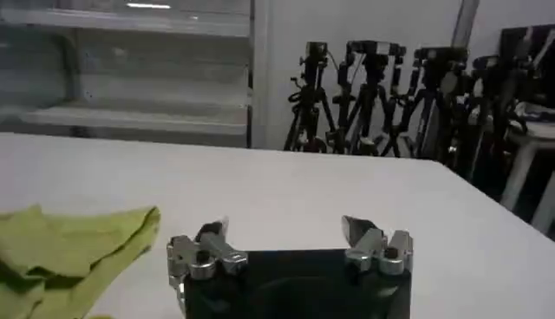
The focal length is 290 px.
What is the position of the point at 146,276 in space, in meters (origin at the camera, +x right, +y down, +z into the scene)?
(-0.139, 0.114, 0.294)

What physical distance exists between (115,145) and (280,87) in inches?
42.55

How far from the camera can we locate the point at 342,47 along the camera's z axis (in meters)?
1.578

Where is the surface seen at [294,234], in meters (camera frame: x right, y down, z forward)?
(0.018, 0.092, 0.379)

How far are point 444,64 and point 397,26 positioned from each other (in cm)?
48.8

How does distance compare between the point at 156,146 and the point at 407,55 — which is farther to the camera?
the point at 407,55

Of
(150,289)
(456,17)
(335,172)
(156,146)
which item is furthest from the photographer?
(456,17)

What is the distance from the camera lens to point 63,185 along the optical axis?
46.4cm

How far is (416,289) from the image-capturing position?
0.300 m

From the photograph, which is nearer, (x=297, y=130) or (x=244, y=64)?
(x=297, y=130)

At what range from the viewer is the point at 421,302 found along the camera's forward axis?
0.929 feet

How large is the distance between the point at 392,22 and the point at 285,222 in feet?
5.063

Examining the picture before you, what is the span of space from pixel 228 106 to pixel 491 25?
149.2 cm

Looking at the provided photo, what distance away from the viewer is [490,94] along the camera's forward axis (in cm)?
125.9

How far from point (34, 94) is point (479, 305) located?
163.0cm

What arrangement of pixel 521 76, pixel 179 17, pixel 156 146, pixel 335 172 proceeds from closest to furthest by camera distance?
pixel 335 172, pixel 156 146, pixel 521 76, pixel 179 17

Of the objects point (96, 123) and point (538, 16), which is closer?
point (96, 123)

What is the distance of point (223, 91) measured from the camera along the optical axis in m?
1.459

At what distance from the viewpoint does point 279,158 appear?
0.649 meters

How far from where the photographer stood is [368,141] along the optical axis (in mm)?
1349

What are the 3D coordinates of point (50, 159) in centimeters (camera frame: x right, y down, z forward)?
(-45.6, -1.2, 56.2)

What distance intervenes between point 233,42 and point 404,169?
107.8 centimetres

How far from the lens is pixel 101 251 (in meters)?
0.316
